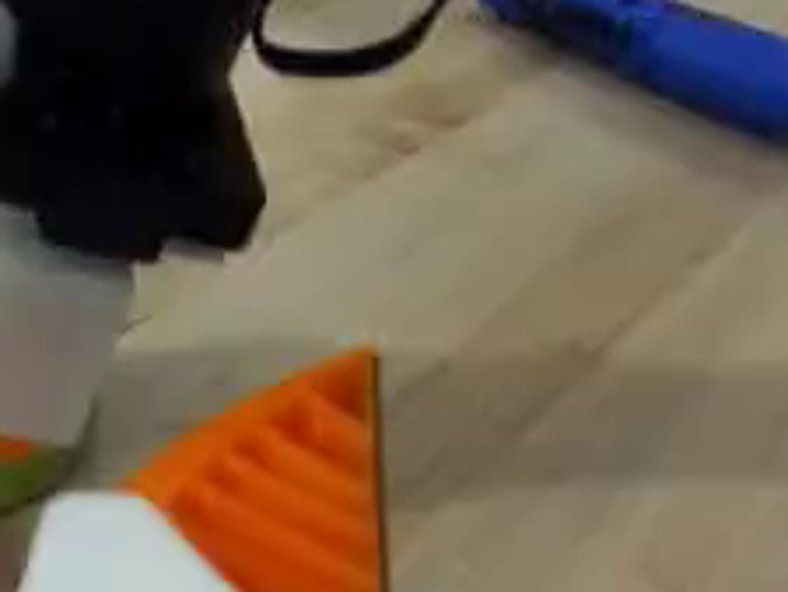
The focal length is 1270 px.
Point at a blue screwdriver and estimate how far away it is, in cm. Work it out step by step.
Location: (737, 75)
Endpoints: (657, 92), (690, 7)
Size in the image = √((690 - 657)² + (92 - 7)²) = 91 px
True size ≈ 4.5 cm
Depth = focal length · true size / size in the image = 1270 · 4.5 / 91 = 62.8 cm
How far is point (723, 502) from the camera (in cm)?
41.9
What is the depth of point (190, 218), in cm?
28.1
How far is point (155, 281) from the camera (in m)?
0.48
